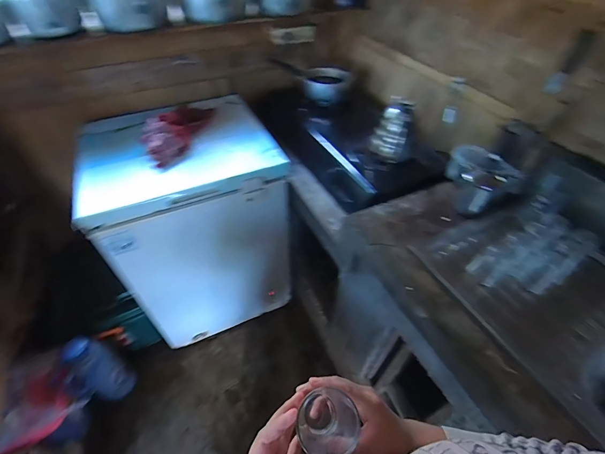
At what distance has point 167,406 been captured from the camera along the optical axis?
1.236 metres

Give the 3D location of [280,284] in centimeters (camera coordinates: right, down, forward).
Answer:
(-10.0, 25.8, 139.8)

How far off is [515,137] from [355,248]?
523 millimetres

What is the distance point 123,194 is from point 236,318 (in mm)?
780

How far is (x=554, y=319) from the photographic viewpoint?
23.23 inches

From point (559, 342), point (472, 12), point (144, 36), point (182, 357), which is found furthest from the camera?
point (182, 357)

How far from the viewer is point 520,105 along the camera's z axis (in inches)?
33.71

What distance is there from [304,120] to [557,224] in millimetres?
908

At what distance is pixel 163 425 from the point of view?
3.909ft

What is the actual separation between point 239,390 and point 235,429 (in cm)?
13.7

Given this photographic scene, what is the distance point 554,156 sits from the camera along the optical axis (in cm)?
77.3

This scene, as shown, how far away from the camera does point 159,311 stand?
120.8cm

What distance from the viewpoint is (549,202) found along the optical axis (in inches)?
27.43

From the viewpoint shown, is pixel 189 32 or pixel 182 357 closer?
pixel 189 32

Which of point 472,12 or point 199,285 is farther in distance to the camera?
point 199,285

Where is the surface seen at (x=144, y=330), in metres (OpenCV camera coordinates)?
(-0.647, 0.423, 1.273)

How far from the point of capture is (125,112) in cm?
119.0

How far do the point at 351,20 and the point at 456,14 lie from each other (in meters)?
0.542

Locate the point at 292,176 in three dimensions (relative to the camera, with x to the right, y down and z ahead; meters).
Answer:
(-0.033, -0.169, 1.038)

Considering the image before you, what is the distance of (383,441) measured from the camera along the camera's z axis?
33.2 cm

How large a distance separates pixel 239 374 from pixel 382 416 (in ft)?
3.689

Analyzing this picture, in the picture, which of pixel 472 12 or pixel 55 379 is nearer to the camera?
pixel 472 12

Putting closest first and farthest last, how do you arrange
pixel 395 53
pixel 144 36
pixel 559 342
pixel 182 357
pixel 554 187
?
pixel 559 342 < pixel 554 187 < pixel 144 36 < pixel 395 53 < pixel 182 357
